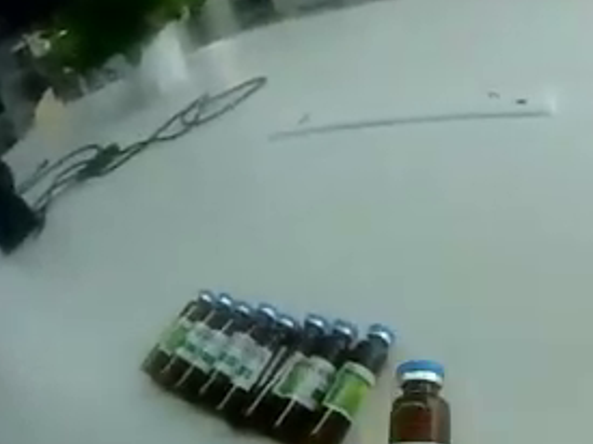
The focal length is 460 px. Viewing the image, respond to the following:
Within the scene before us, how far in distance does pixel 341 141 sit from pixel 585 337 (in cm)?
29.6

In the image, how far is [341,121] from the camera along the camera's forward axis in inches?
18.22

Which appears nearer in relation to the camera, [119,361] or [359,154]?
[119,361]

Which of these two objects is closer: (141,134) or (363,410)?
(363,410)

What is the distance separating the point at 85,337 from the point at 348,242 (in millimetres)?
239

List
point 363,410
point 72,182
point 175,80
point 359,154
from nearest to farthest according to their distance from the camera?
point 363,410 → point 359,154 → point 72,182 → point 175,80

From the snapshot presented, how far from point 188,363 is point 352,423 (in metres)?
0.106

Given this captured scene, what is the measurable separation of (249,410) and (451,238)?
0.515 feet

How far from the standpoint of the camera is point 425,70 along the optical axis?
0.503m

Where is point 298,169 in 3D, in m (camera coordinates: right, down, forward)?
(0.001, -0.048, 0.416)

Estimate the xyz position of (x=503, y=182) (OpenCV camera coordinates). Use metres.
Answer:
(0.141, -0.029, 0.292)

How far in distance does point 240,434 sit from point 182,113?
601 millimetres

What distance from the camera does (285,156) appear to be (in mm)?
447

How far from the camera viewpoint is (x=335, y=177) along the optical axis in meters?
0.377

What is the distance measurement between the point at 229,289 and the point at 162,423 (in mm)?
105

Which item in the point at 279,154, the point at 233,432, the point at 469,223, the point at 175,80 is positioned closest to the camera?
the point at 233,432

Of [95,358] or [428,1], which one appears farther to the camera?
[428,1]

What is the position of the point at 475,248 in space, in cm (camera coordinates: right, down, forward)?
(10.5, 1.6, 25.4)

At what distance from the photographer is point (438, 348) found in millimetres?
212

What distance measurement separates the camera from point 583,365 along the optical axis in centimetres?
16.8

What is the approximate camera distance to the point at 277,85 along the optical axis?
2.155ft

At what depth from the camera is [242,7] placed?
464.8 cm

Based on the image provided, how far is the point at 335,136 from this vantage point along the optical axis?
1.447 feet
